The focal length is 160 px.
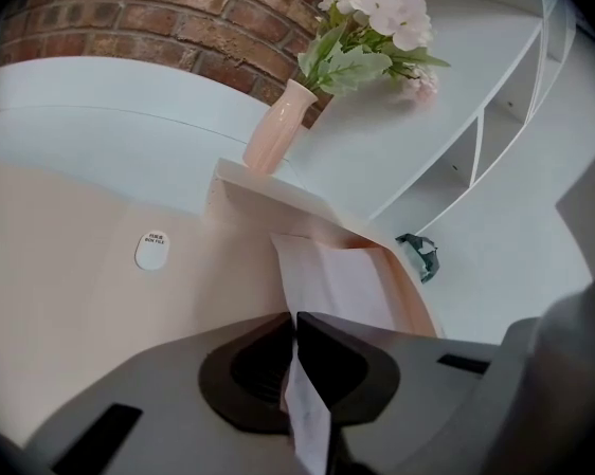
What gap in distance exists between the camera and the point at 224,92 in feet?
0.60

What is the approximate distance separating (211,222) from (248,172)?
0.05 m

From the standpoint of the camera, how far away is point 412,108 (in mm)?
137

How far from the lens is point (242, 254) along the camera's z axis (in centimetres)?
11.7

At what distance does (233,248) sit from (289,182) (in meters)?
0.17

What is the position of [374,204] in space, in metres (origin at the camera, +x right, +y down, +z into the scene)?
(0.094, -0.040, 0.182)

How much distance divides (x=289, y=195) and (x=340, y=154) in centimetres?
16.3

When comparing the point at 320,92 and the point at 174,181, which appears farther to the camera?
the point at 320,92

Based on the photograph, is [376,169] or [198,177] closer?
[198,177]

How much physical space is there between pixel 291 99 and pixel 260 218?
163 mm

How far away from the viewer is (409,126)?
144mm

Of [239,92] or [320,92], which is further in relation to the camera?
[239,92]

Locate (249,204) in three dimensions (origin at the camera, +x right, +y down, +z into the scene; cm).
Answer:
(-3.3, -2.2, 10.4)

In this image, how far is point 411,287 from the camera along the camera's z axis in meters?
0.14

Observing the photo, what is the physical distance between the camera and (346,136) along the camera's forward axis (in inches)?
8.41

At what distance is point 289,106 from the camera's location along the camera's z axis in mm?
165

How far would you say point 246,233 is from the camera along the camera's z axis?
13.5 centimetres

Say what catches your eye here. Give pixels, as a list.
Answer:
- beige folder (87, 282)
